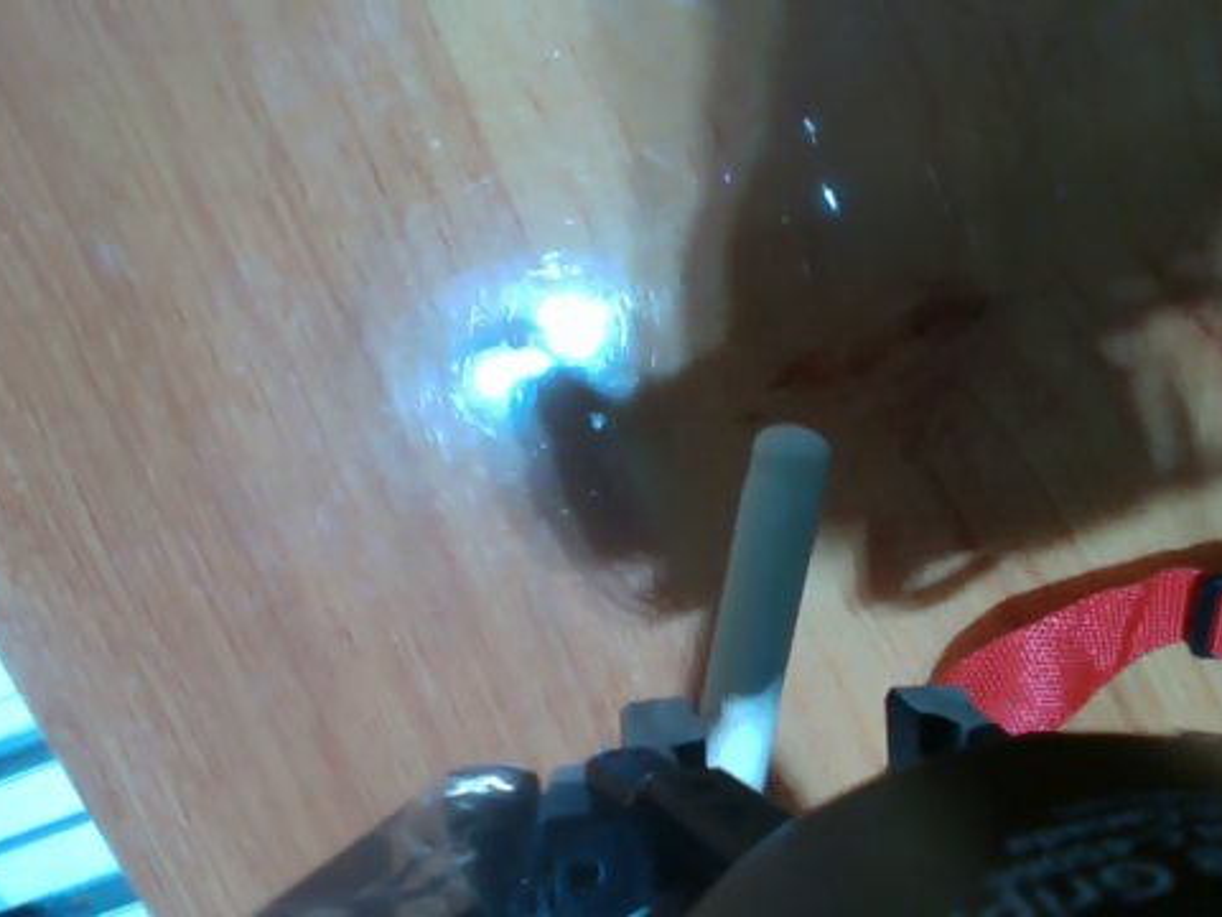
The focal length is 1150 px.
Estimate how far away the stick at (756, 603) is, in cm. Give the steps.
True size ≈ 1.5 cm
Edges: (720, 596), (798, 612)
Size in the image = sqrt((798 - 720)^2 + (612 - 596)^2) = 80 px
Distance = focal length * true size / size in the image = 1150 * 1.5 / 80 = 21.6 cm
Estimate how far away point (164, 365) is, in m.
0.27
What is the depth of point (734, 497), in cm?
27.8
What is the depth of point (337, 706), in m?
0.29
